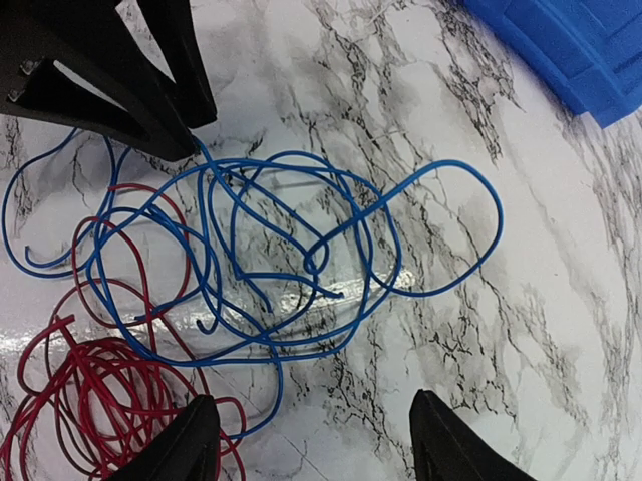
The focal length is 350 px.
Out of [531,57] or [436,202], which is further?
[531,57]

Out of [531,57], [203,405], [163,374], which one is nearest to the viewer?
[203,405]

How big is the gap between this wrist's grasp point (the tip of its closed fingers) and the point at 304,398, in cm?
5.4

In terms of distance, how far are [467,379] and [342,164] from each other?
12.7 cm

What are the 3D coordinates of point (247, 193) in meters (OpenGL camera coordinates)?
(-0.030, 0.020, -0.157)

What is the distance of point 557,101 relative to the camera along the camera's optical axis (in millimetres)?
204

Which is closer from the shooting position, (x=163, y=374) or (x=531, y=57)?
(x=163, y=374)

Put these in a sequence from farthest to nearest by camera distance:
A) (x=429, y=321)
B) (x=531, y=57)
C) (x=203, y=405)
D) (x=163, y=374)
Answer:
(x=531, y=57) > (x=429, y=321) > (x=163, y=374) > (x=203, y=405)

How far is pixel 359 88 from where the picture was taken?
176 mm

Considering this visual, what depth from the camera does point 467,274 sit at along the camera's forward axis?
0.17 metres

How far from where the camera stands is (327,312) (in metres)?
0.15

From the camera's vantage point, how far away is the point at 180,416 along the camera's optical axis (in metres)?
0.08

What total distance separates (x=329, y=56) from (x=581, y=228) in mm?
198

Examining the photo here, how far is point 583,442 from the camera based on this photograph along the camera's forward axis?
0.16 meters

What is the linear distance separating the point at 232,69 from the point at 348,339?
15.0cm

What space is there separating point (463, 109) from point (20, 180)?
0.26 metres

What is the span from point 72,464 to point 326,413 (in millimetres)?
133

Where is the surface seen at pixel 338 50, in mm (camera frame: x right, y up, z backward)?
(15, 108, -180)

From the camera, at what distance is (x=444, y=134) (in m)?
0.18

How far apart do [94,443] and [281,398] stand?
0.09 metres

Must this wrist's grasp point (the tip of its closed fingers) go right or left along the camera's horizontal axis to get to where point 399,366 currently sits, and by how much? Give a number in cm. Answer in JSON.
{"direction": "right", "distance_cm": 4.0}

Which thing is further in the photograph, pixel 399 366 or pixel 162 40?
pixel 399 366

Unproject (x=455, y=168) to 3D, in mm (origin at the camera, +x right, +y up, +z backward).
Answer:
(78, 38, -176)

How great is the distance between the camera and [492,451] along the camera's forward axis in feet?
0.19

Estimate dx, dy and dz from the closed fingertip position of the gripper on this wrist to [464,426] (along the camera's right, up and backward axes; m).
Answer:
(0.036, 0.006, 0.023)

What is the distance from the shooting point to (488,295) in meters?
0.17

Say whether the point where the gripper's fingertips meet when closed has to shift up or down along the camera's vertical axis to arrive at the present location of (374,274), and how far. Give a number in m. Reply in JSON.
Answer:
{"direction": "up", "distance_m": 0.035}
